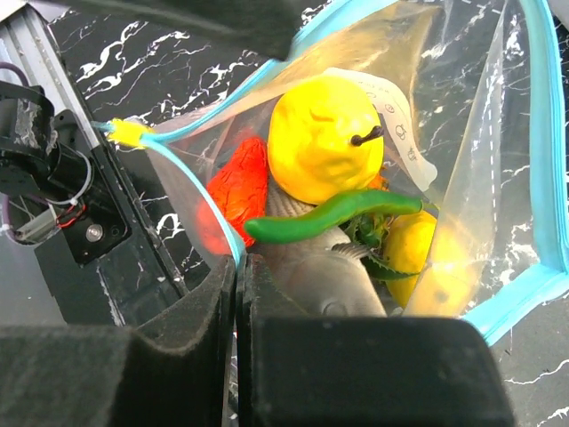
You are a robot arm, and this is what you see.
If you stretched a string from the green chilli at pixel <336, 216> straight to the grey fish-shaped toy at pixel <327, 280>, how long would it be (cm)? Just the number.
3.6
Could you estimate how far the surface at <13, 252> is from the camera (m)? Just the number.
0.424
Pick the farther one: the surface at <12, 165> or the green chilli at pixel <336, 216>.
surface at <12, 165>
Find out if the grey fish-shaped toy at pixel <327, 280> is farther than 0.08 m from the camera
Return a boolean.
true
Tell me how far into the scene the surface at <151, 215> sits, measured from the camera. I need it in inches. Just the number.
16.0
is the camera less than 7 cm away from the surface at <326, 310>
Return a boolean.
false
